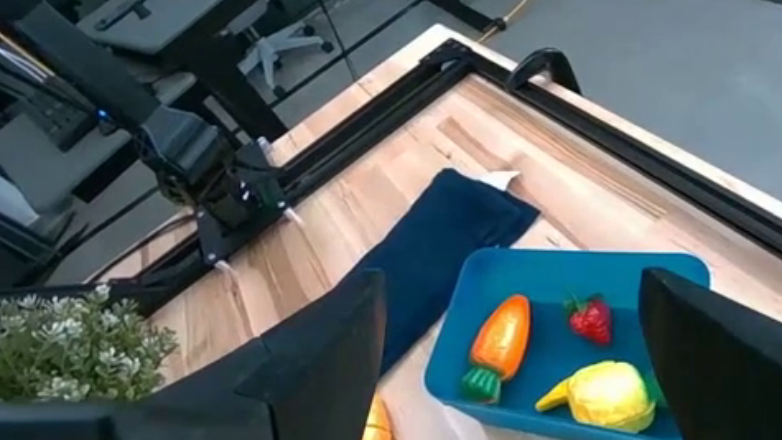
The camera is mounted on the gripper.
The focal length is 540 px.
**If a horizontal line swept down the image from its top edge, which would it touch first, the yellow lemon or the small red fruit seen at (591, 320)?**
the small red fruit

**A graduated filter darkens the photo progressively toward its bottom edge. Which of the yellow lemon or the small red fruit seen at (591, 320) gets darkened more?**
the yellow lemon

